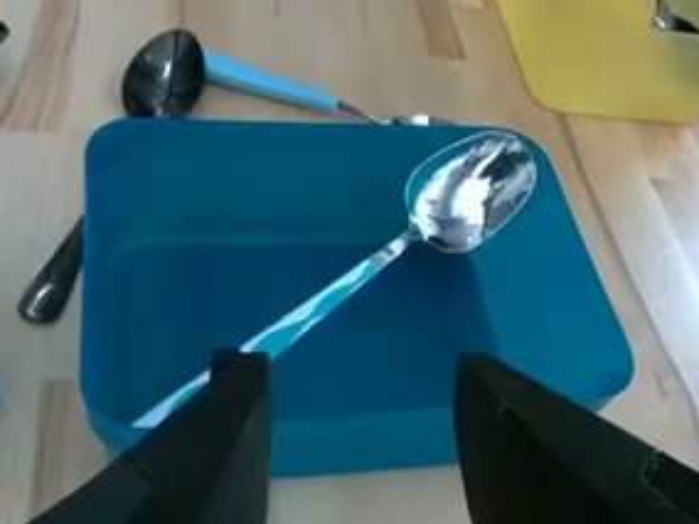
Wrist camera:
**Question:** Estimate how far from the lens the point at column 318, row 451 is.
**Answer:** 10.6 inches

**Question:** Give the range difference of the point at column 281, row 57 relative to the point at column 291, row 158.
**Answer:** 4.5 inches

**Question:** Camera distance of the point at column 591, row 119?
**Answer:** 18.4 inches

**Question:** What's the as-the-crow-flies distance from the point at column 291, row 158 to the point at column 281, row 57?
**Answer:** 5.3 inches

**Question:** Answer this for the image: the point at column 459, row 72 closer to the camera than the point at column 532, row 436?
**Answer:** no

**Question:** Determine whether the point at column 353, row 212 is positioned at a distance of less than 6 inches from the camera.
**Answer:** no

